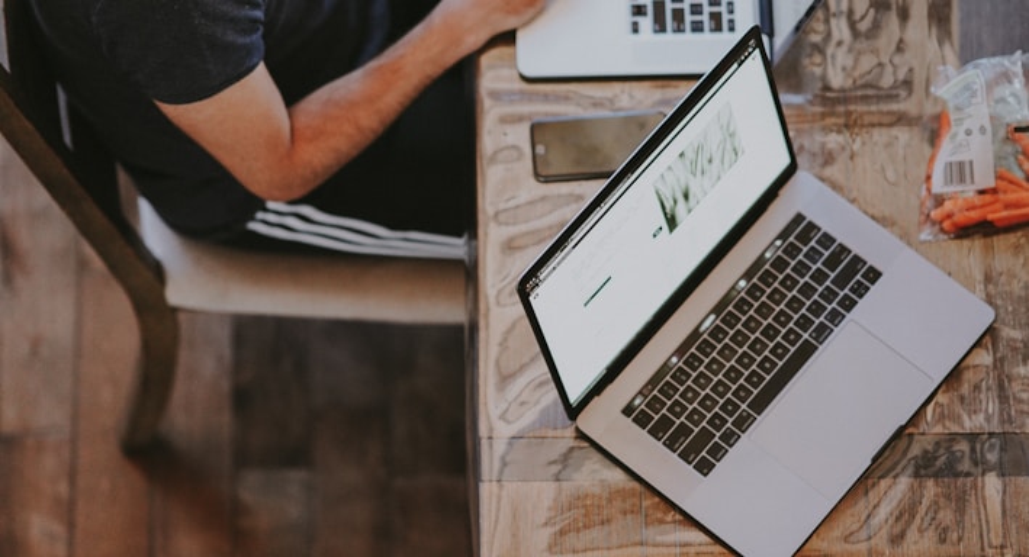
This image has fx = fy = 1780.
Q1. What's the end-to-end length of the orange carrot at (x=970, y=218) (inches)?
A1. about 2.8 in

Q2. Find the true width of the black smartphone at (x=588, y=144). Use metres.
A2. about 0.069 m

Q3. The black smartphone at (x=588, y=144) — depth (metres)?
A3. about 1.946 m

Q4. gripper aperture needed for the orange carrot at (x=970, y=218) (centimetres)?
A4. about 1.5 cm

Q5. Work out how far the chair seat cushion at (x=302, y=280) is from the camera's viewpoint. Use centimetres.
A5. about 220.2 cm

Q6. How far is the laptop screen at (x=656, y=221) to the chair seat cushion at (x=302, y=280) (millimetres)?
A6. about 581 mm

